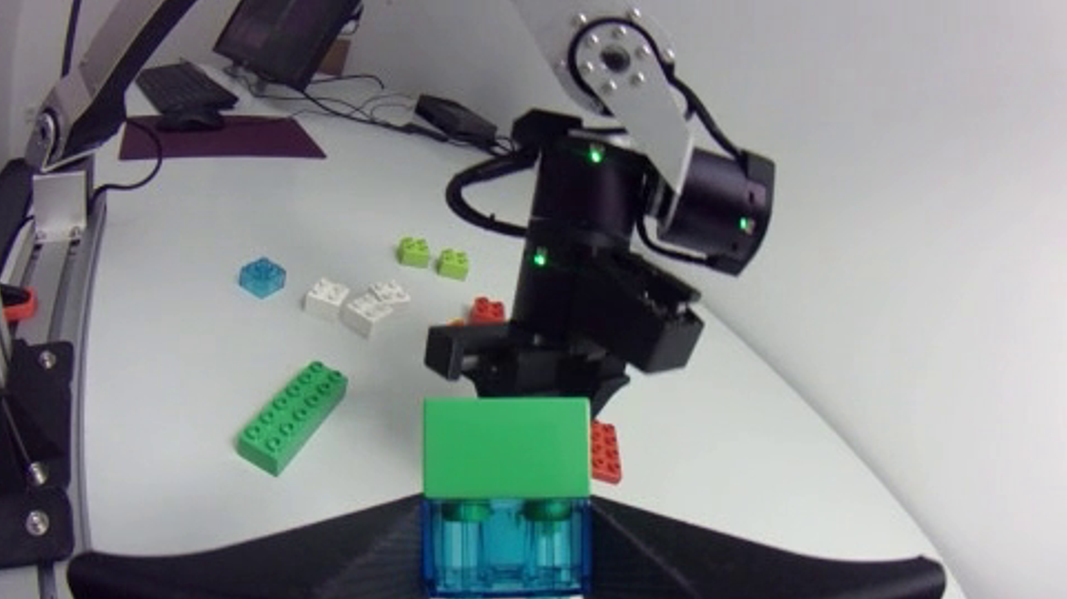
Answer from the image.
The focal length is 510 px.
Q1. how far away is the translucent blue brick seen at (x=500, y=542) from the green plastic brick seen at (x=506, y=451)
[cm] Digits only.
A1. 1.7

Q2. The green plastic brick seen at (x=506, y=451) — real length (cm)? Digits only.
A2. 3.1

Q3. gripper aperture needed for the green plastic brick seen at (x=506, y=451) (cm)? Digits only.
A3. 1.9

